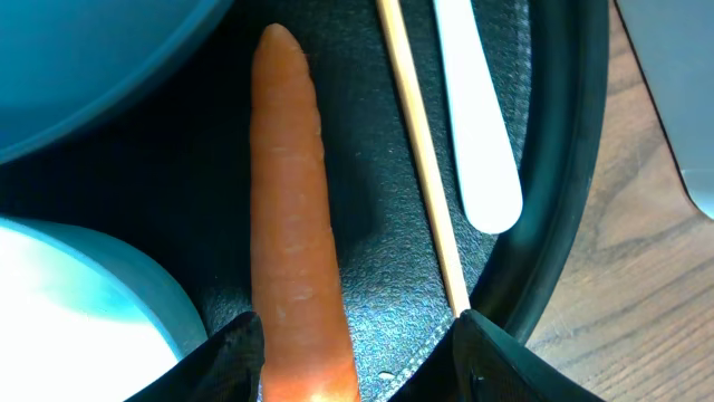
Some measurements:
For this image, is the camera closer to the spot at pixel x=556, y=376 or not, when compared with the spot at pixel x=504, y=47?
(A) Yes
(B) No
(A) Yes

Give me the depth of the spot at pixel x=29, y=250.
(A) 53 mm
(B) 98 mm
(B) 98 mm

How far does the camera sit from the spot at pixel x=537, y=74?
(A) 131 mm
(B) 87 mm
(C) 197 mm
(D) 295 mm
(A) 131 mm

